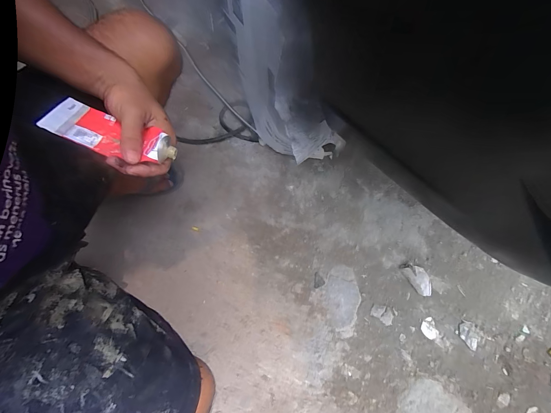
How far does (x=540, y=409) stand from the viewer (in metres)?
0.59

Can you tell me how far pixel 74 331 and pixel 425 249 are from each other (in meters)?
0.78

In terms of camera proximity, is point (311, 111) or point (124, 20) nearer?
point (124, 20)

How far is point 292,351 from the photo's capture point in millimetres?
643

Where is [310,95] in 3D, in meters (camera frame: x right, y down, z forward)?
(0.071, -0.227, 0.566)

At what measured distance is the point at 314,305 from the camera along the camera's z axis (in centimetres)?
68.4

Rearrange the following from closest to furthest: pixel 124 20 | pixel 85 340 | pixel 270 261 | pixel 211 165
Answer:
pixel 85 340 → pixel 124 20 → pixel 270 261 → pixel 211 165

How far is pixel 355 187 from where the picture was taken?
871mm

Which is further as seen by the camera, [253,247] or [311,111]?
[253,247]

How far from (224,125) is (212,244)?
1.506ft

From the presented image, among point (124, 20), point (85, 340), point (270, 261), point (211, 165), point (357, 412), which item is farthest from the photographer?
point (211, 165)

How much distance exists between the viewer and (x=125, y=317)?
15.54 inches

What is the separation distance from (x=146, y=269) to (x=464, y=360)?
796 mm

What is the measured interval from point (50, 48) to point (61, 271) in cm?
29.9

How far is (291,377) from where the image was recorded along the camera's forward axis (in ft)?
2.03

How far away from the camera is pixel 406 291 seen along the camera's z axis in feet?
2.32

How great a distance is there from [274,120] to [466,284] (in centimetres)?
66.9

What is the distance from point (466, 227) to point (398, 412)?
1.470 feet

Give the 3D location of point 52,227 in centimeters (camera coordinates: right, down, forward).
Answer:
(-34.9, 3.3, 43.6)

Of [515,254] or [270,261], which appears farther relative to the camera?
[270,261]

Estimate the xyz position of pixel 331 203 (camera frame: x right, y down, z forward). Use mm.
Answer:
(169, -9, 844)

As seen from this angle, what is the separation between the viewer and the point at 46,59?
14.05 inches

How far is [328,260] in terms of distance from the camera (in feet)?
2.45
